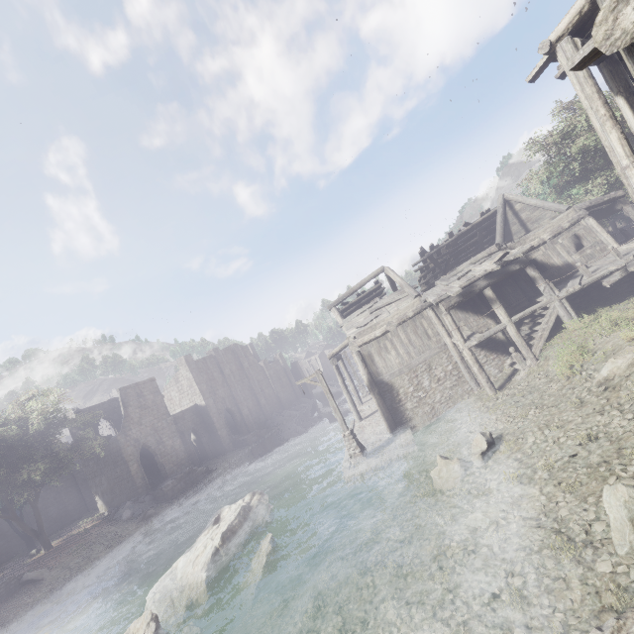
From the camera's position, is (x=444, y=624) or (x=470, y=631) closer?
(x=470, y=631)

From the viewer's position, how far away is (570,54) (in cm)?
828

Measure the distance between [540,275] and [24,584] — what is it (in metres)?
33.7

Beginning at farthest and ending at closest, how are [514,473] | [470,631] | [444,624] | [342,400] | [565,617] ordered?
[342,400] → [514,473] → [444,624] → [470,631] → [565,617]

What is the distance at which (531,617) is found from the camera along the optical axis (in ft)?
17.4

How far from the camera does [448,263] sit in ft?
79.0

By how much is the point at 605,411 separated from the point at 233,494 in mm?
23741

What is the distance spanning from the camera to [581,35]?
9.29 meters

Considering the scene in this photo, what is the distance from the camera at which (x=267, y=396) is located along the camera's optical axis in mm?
48844

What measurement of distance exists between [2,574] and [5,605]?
809 cm

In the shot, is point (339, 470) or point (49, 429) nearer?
point (339, 470)

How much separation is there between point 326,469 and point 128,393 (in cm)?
2169

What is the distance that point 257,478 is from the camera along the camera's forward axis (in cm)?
2570

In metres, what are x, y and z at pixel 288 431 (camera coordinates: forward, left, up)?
(39.81, 3.55, -14.37)

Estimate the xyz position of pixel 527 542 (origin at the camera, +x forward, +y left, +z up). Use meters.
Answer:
(6.62, -4.40, -4.71)

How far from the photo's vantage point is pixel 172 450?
1259 inches

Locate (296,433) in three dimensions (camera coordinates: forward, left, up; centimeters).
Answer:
(3700, 237, -1359)

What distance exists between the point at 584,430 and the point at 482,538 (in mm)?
4009

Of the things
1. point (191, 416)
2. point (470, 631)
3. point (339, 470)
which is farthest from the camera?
point (191, 416)

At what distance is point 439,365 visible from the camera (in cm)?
1781

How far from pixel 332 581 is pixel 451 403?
1115 centimetres

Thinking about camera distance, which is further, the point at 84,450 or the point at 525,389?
the point at 84,450

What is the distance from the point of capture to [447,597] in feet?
21.9
